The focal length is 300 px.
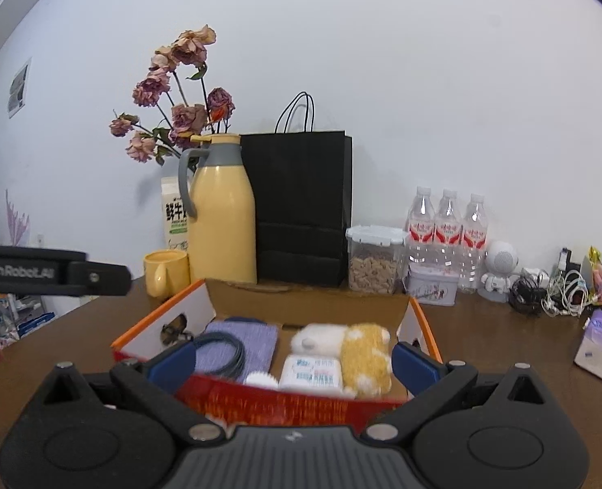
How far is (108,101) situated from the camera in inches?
34.20

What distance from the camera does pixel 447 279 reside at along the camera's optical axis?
54.3 centimetres

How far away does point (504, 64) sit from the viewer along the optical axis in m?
0.504

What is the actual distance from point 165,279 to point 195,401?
316 mm

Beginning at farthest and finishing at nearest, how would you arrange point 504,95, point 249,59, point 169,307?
1. point 249,59
2. point 504,95
3. point 169,307

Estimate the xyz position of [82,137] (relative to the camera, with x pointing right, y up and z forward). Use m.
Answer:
(-0.885, 0.465, 0.947)

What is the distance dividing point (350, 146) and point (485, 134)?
1.060ft

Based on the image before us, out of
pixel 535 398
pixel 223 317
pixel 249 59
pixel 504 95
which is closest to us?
pixel 535 398

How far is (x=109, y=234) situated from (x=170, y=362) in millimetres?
1123

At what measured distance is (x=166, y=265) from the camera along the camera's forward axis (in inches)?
20.93

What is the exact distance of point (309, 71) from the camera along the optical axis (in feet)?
2.160

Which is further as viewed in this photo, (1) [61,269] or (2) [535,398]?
(1) [61,269]

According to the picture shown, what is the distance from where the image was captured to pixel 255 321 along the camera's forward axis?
420 millimetres

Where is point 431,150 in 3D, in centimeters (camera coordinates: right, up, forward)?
(29.5, 21.9, 62.0)

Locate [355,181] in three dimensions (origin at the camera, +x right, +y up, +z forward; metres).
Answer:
(0.126, 0.148, 0.692)

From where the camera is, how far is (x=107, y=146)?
35.77 inches

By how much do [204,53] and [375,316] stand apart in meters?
0.543

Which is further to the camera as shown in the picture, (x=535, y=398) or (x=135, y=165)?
(x=135, y=165)

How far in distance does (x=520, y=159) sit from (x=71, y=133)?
157.8 centimetres

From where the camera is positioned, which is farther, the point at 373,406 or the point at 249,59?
the point at 249,59

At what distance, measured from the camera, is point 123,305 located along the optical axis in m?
0.507

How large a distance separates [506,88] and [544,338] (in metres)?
0.553

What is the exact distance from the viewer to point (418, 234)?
2.033 feet
